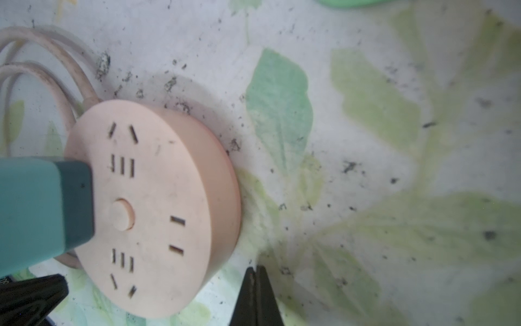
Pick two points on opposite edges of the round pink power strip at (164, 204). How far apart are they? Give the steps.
Physical span ≈ 7.8 cm
Endpoints: (94, 213), (239, 196)
Span in the image = √((239 - 94)² + (213 - 196)²) = 146 px
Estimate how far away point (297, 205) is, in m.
0.088
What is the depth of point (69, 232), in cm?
8.9
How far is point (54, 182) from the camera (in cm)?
8.3
